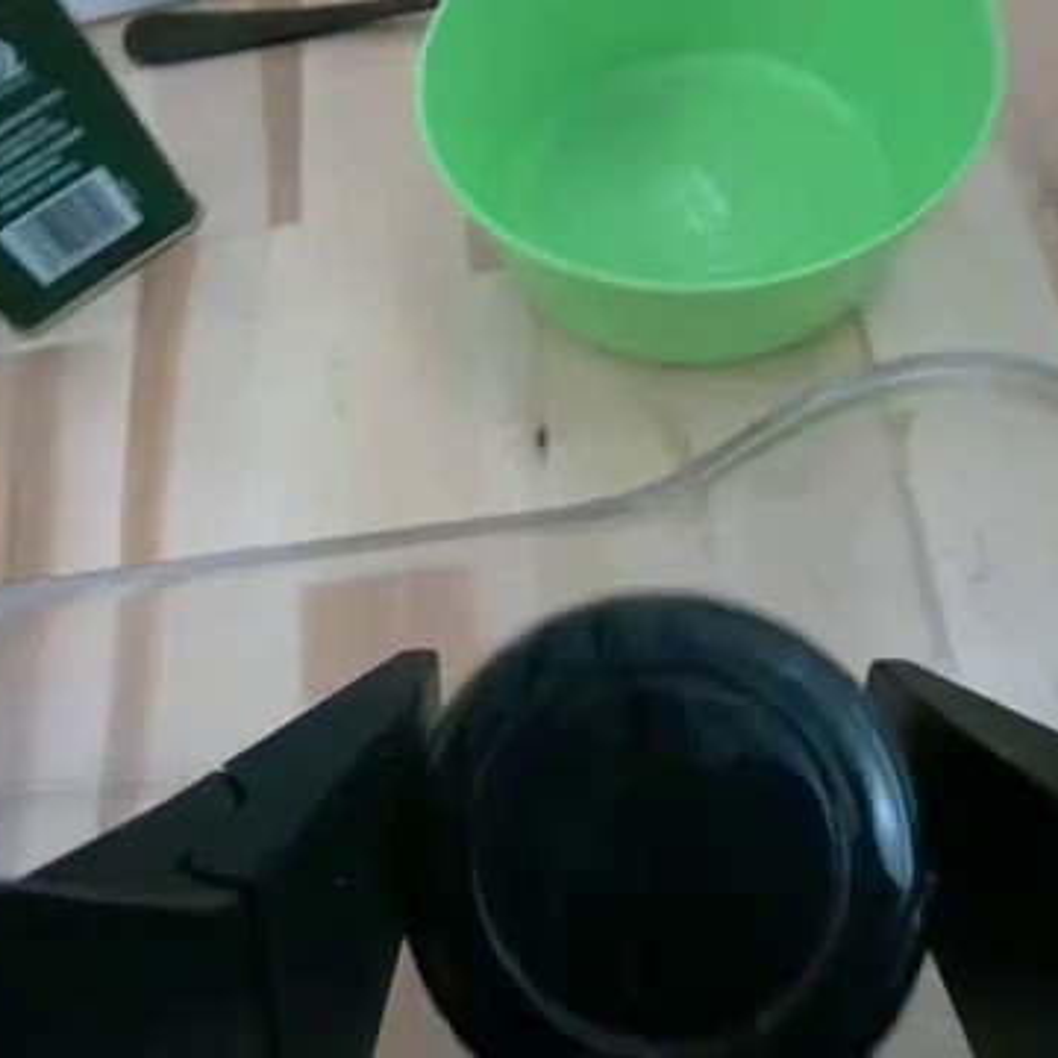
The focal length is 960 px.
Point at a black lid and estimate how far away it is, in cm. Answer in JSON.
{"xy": [668, 880], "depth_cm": 7.8}
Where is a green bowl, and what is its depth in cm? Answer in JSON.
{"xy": [695, 148], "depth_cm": 24.3}
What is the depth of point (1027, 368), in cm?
21.3
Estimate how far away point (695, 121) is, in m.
0.245
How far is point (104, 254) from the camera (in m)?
0.244
